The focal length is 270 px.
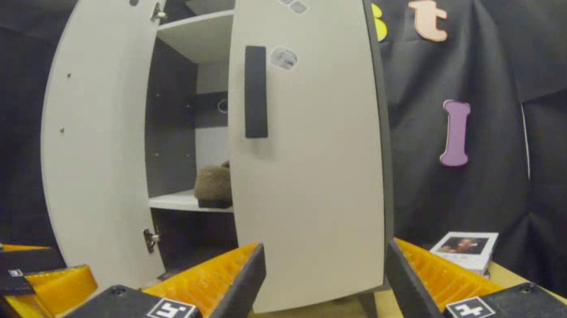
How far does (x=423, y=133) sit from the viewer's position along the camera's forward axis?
34.59 inches

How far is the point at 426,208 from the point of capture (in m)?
0.879

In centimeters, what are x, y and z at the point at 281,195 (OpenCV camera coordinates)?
(-0.4, 6.6, 41.0)

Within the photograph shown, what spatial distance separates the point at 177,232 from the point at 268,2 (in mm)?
626

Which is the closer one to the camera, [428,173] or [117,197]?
[117,197]

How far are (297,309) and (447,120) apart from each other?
89.0 cm

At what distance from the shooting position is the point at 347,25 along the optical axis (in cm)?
41.7

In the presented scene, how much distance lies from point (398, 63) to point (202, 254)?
101.7 centimetres

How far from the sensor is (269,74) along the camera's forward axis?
16.17 inches

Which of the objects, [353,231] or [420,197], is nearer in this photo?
[353,231]

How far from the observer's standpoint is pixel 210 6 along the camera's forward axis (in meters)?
0.636

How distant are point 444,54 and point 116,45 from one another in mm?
1117

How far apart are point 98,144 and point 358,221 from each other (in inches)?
18.85

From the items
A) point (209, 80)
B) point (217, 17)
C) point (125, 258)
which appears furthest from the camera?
point (209, 80)

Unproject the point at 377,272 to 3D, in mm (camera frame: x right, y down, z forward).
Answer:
(167, 247, 423)

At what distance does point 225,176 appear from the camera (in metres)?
0.450

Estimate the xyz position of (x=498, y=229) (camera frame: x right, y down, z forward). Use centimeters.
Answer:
(86.4, 36.0, 76.8)

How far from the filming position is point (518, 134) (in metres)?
0.724

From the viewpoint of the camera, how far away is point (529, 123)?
26.48 inches

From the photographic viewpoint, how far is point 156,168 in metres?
0.562

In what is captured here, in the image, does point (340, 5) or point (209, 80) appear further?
point (209, 80)

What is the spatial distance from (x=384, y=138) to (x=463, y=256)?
1.450ft

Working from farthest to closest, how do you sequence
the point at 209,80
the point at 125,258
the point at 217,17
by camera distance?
the point at 209,80 → the point at 217,17 → the point at 125,258
